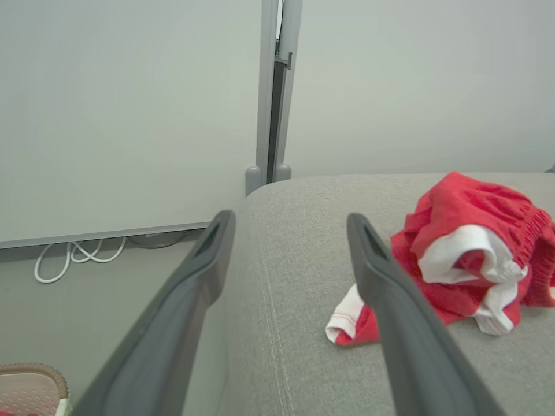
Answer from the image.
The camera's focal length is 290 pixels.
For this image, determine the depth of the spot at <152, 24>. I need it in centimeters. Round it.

The camera is 49 cm from the spot at <152, 24>.

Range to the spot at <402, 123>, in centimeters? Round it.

Depth: 73 cm.

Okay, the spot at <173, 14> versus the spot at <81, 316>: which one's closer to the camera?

Should be the spot at <173, 14>.

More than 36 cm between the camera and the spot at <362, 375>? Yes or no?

no

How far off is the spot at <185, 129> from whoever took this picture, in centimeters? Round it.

About 61 cm from the camera.

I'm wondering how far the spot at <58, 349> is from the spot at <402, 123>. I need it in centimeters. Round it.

They're about 92 cm apart.

